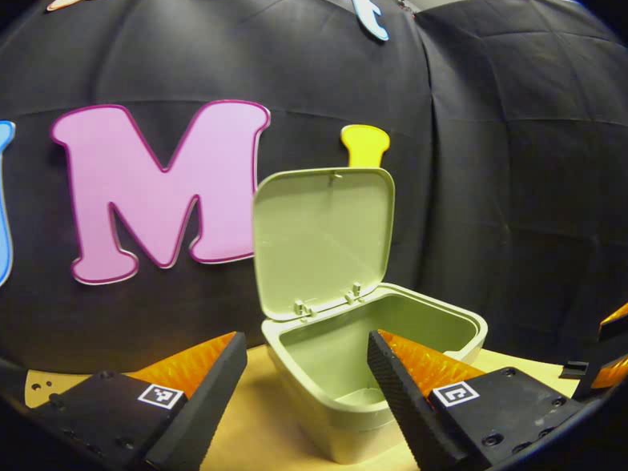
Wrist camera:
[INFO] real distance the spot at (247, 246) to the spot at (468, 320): 354 mm
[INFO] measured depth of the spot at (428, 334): 294 mm
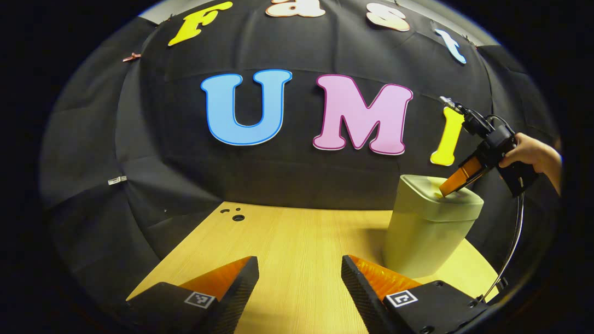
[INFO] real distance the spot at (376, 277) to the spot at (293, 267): 386 mm
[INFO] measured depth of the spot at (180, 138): 553 mm
